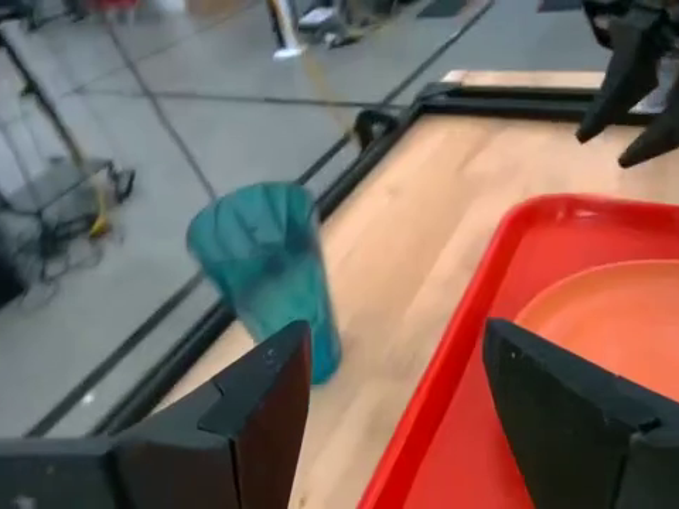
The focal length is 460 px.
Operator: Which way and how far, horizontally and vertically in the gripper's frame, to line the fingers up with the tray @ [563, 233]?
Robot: 202 mm right, then 82 mm down
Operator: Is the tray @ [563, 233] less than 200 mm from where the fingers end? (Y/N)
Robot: N
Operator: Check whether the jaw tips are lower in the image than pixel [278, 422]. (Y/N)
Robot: N
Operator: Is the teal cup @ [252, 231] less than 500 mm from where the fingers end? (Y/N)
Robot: Y
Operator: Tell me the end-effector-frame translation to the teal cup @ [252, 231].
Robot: 93 mm left, then 45 mm down, then 243 mm forward
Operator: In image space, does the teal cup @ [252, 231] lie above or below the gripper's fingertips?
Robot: above
